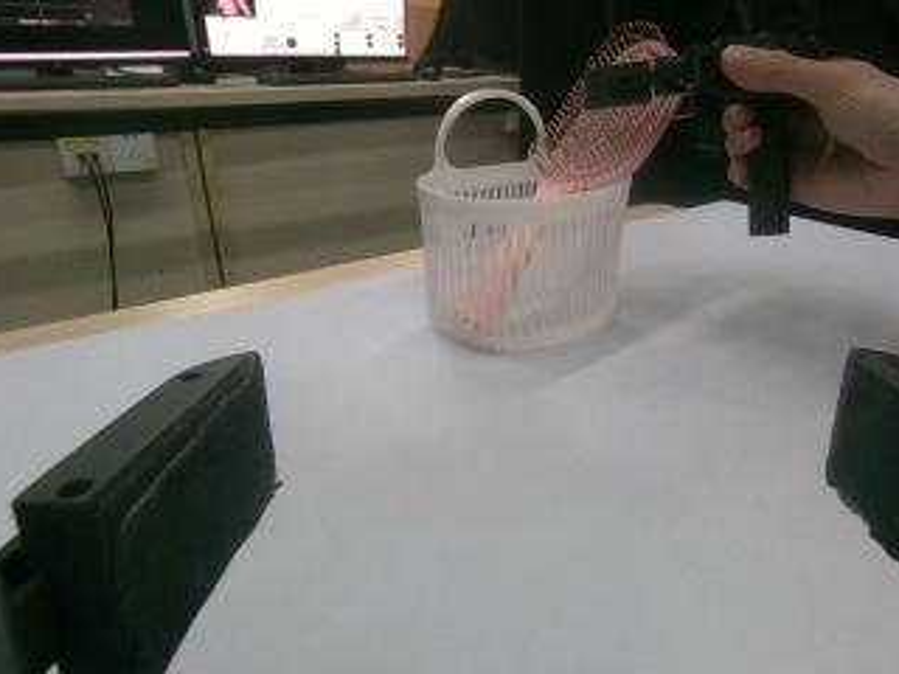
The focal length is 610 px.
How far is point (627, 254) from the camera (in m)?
0.534
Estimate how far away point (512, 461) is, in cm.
27.1
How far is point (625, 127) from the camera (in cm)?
36.3
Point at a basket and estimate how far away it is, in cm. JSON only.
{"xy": [521, 251], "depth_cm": 33.0}
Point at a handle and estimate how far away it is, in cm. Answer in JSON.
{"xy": [507, 94], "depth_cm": 37.8}
